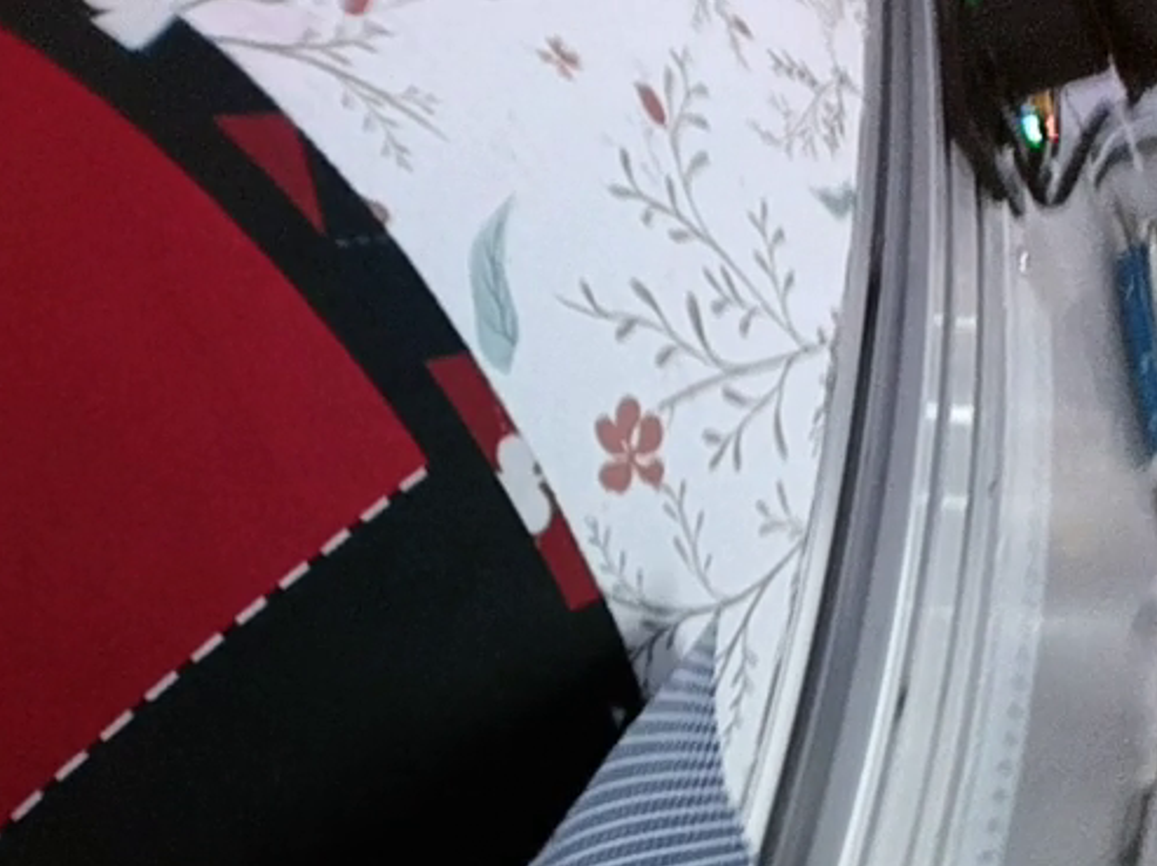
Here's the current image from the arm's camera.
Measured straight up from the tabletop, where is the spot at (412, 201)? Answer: 0 millimetres
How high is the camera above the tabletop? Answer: 100 millimetres
